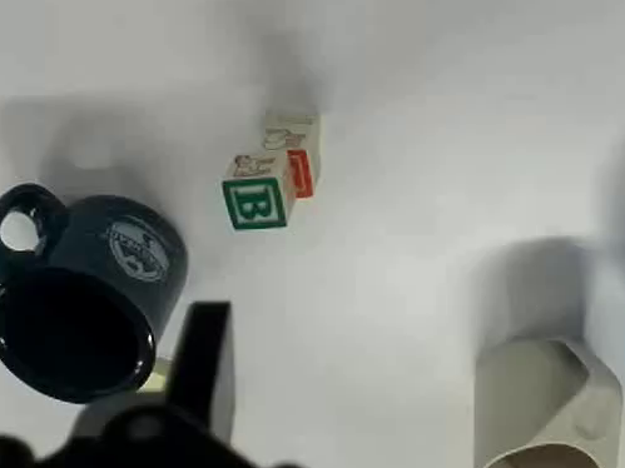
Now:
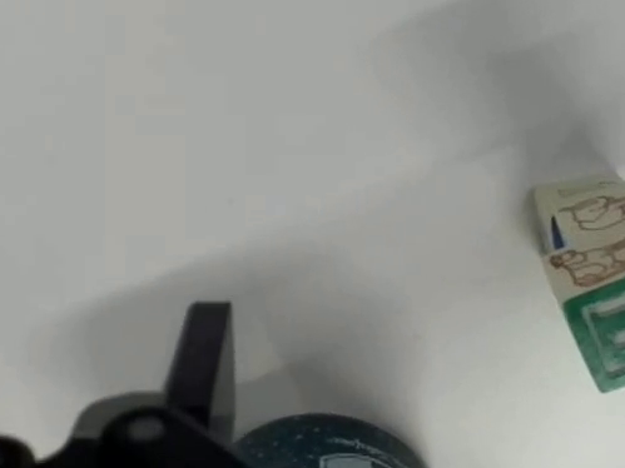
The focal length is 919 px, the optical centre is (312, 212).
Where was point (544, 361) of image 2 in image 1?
hidden
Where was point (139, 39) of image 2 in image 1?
out of view
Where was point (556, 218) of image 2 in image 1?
[260, 133]
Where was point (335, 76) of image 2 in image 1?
[169, 15]
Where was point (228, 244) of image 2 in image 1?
[93, 89]
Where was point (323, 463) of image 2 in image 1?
[114, 226]
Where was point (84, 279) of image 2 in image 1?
[6, 84]
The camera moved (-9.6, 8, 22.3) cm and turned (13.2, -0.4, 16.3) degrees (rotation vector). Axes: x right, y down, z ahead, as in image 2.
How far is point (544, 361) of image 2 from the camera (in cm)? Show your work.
Match in image 1: hidden, so can't triangulate
Estimated depth ≈ 34.2 cm
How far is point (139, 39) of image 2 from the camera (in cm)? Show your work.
Match in image 1: out of view, so can't triangulate
Estimated depth ≈ 30.5 cm
